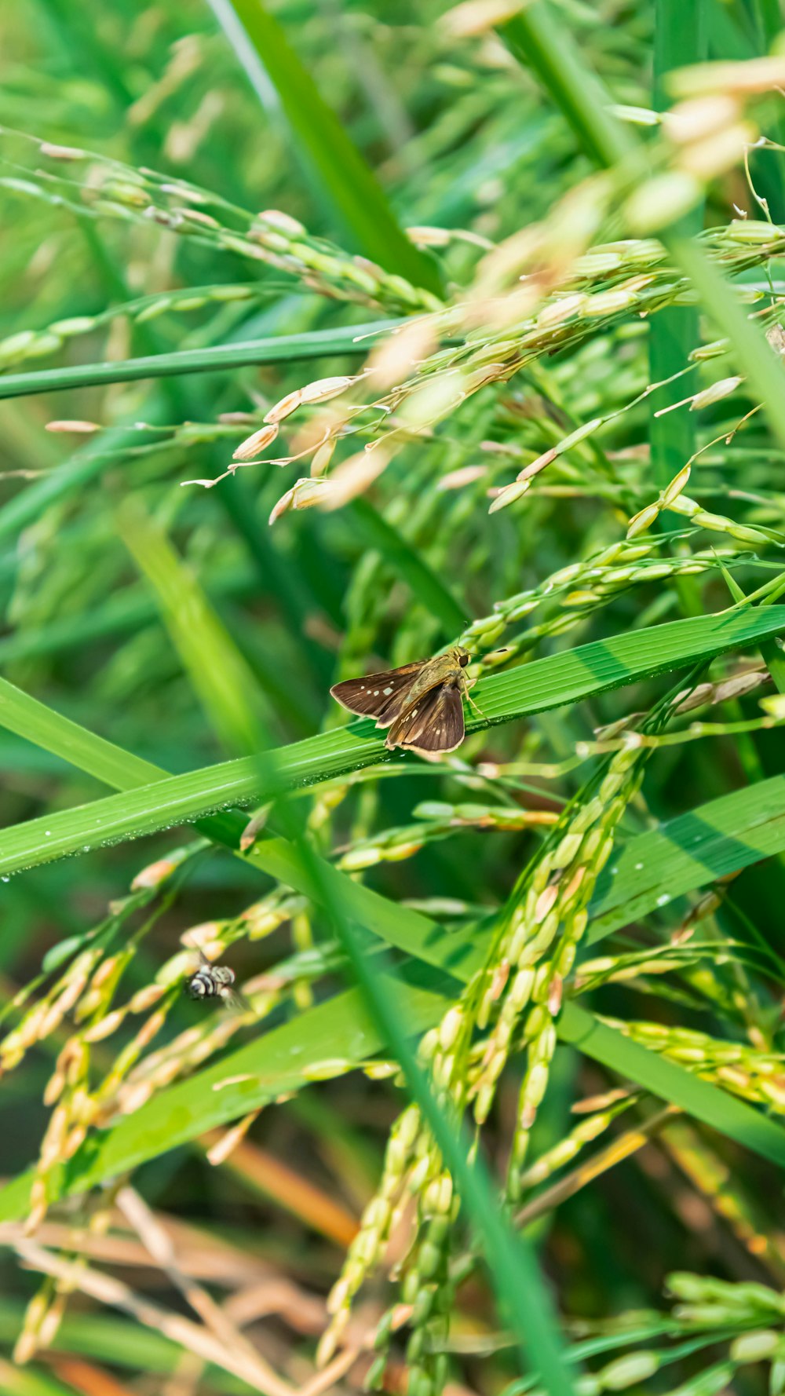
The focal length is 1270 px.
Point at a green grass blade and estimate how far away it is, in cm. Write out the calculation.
Pixel: (196, 633)
Edges: (129, 504), (254, 750)
Size in the image = sqrt((254 - 129)^2 + (750 - 504)^2) = 276 px
Actual size ≈ 4.5 cm
Depth = focal length * actual size / size in the image = 1270 * 4.5 / 276 = 20.7 cm
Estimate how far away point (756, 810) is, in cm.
28.9
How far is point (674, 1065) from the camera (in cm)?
29.4
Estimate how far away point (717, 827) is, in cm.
29.2
